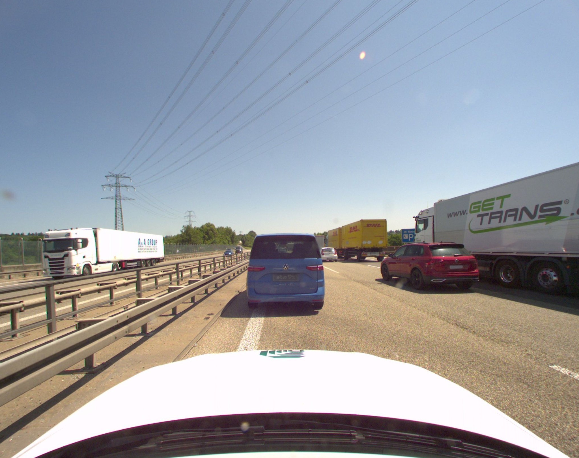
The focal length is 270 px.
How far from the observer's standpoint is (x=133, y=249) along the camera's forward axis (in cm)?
2829

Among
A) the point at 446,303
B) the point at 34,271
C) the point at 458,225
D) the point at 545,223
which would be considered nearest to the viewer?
the point at 446,303

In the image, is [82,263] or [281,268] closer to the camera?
[281,268]

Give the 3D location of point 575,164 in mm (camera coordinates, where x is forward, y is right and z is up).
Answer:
(7723, 7554, 1655)

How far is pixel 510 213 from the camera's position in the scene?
968 centimetres

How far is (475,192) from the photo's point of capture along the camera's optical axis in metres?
11.4

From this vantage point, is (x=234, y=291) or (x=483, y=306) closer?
(x=483, y=306)

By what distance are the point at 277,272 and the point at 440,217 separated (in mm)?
10777

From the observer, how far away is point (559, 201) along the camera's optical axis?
26.8 ft

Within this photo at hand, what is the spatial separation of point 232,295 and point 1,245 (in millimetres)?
27064

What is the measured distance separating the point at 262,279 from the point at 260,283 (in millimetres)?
97

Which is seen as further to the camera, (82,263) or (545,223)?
(82,263)

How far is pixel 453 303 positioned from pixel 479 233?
17.9 ft

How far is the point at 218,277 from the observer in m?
8.82

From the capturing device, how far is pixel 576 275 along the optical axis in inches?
310

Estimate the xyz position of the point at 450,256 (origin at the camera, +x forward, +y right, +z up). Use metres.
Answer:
(8.98, 5.14, -0.89)

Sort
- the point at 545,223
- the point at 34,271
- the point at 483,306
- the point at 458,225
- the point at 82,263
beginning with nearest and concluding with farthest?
the point at 483,306
the point at 545,223
the point at 458,225
the point at 82,263
the point at 34,271

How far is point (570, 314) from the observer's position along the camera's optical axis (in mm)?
5960

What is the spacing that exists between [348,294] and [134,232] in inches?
1082

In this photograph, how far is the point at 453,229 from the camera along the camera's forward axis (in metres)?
12.7

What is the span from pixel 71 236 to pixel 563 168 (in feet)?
93.5

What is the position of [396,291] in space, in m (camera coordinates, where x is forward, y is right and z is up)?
(9.19, 3.56, -2.06)

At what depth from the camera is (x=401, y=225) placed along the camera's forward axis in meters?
36.5
